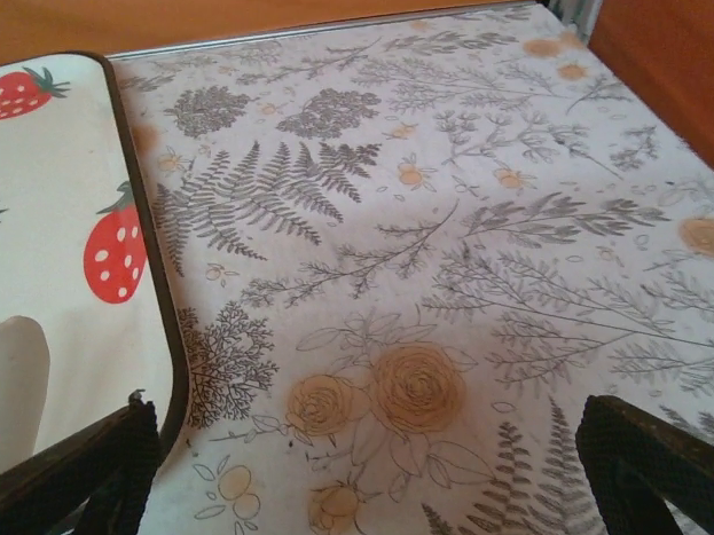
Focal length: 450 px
**Question:** the depth at the surface at x=366, y=165?
**Answer:** approximately 27.4 centimetres

**Question:** Compute the norm of the vector from the surface at x=353, y=83 to the surface at x=169, y=103.
**Answer:** approximately 13.6 centimetres

**Question:** Which is closer to the camera if you compare the surface at x=297, y=20 and the surface at x=169, y=103?
**Answer:** the surface at x=169, y=103

**Question:** Work out how far the surface at x=297, y=20 is from the surface at x=23, y=359.
**Answer:** approximately 38.3 centimetres

**Question:** Tell me if the surface at x=353, y=83 is farther away than the surface at x=23, y=359.
**Answer:** yes

**Question:** Depth reading at the surface at x=55, y=244?
**Answer:** approximately 24.1 centimetres

**Question:** Less than 71 centimetres from the camera: is that where the surface at x=514, y=54 is?
**Answer:** yes

**Question:** Report the point-to-point distance between the surface at x=514, y=54 and the surface at x=55, y=244.
**Answer:** approximately 34.2 centimetres

